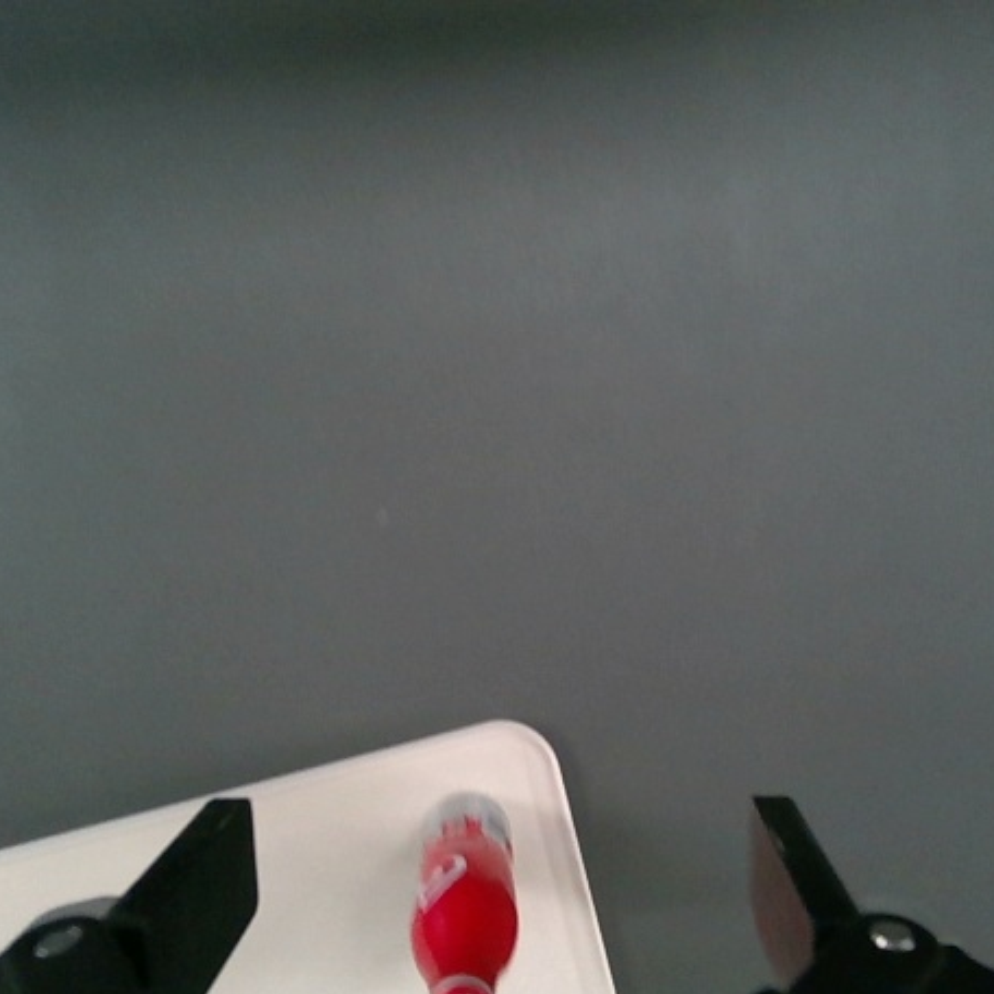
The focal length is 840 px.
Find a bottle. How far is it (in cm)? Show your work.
Location: (465, 903)
Opposite edges: (413, 919), (517, 919)
Span in pixels = 517 - 413 = 104 px
True span: about 5.1 cm
Distance from the camera = focal length * true span / span in pixels = 840 * 5.1 / 104 = 41.2 cm
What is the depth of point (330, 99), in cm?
47.0
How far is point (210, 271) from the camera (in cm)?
46.9
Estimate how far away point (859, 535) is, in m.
0.52
